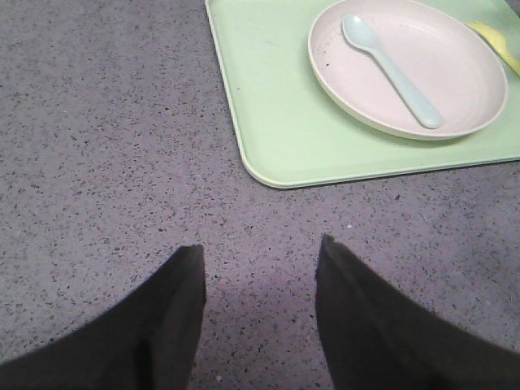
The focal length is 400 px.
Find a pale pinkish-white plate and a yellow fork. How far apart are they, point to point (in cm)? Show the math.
Pale pinkish-white plate: pixel (450, 64), depth ≈ 42.5 cm
Yellow fork: pixel (496, 38), depth ≈ 46.3 cm
Gap in the image plane ≈ 8.2 cm
Depth gap = 46.3 - 42.5 = 3.8 cm
Total distance = sqrt(gap in the image plane^2 + depth gap^2) = sqrt(8.2^2 + 3.8^2) = 9.0 cm
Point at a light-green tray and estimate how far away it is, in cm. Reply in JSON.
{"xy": [296, 138], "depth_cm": 35.4}
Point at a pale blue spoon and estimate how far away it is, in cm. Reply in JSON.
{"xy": [360, 36], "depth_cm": 42.3}
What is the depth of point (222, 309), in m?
0.269
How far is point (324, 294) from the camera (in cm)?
10.8
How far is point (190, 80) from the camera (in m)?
0.379
